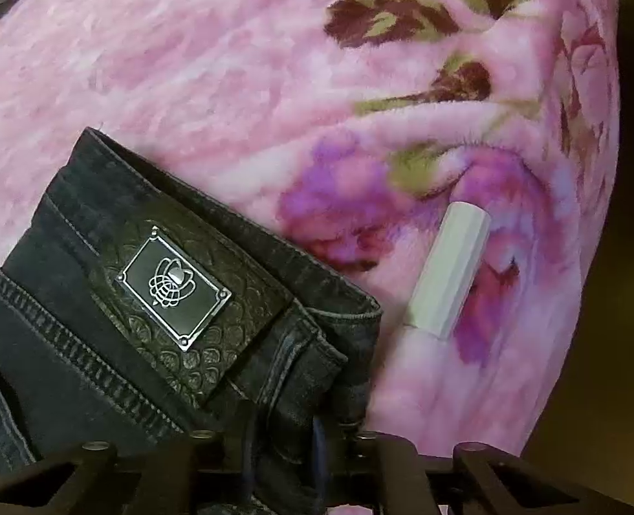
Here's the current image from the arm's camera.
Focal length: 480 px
**Roughly how far is pixel 426,251 from the white tube @ 450,271 in the actual scene in cm? Format: JSON**
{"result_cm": 1.1}

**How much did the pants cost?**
I can't tell the price of the pants from this photo.

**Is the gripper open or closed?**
Slightly open

**What distance separates the waistband @ 153,277 from the camera in cm? Format: JSON**
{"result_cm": 17.5}

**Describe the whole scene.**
A pair of dark pants with a textured patch and a metal plate on the waistband lies on a fuzzy pink floral blanket. A small white tube-shaped object rests on the blanket to the right of the pants. Black gripper parts are visible along the bottom edge, and the area past the blanket on the right is dark.

